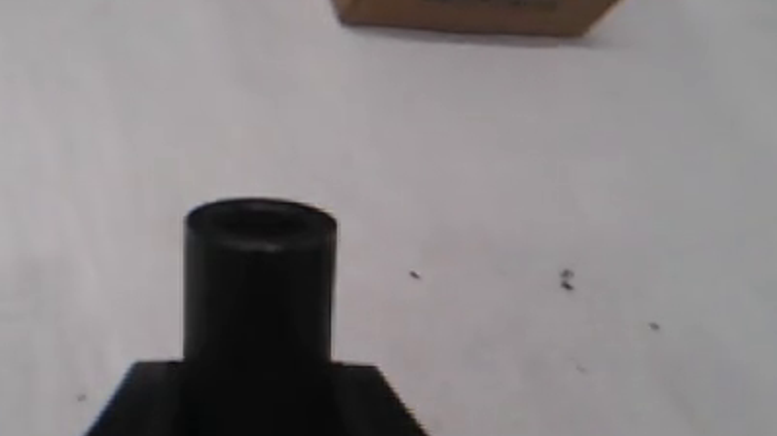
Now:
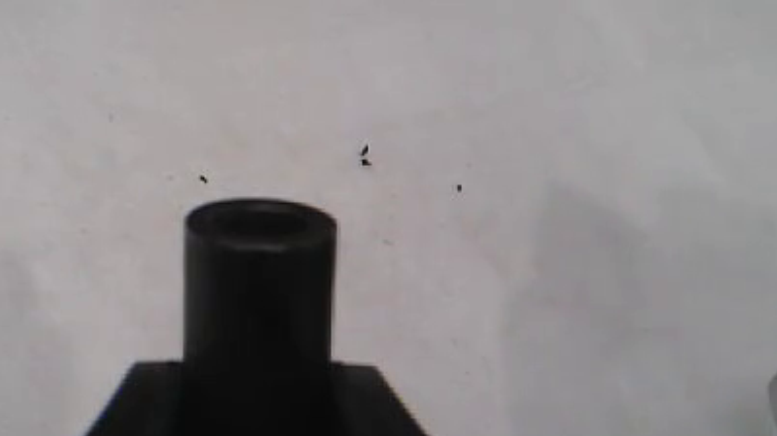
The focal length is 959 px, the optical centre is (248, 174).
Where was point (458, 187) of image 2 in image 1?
[653, 326]
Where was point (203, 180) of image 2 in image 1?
[414, 275]
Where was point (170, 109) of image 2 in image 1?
[393, 202]
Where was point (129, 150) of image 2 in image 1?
[354, 234]
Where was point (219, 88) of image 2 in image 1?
[439, 190]
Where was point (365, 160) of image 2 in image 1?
[567, 284]
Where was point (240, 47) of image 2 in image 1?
[462, 154]
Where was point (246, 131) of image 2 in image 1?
[460, 235]
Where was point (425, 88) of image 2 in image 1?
[632, 224]
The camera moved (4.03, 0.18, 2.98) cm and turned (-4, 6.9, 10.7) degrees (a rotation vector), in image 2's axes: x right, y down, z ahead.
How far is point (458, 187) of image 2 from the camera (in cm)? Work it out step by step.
Same point in image 1: (653, 326)
Lens distortion: small
Without the rotation = (653, 326) rotated by (4, -6.9, -10.7) degrees = (535, 190)
Parallax in x = 535 - 458 = 77 px
Pixels from centre = 535 - 248 = 287 px
Depth = (focal length * move right - pixels from centre * move ahead) / parallax = (959 * 4.03 - 287 * 2.98) / 77 = (3864.77 - 855.26) / 77 = 3009.51 / 77 = 39.1 cm
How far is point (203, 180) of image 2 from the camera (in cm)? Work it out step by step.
Same point in image 1: (414, 275)
Lens distortion: small
Without the rotation = (414, 275) rotated by (4, -6.9, -10.7) degrees = (306, 186)
Parallax in x = 306 - 203 = 103 px
Pixels from centre = 306 - 248 = 58 px
Depth = (focal length * move right - pixels from centre * move ahead) / parallax = (959 * 4.03 - 58 * 2.98) / 103 = (3864.77 - 172.84) / 103 = 3691.93 / 103 = 35.8 cm
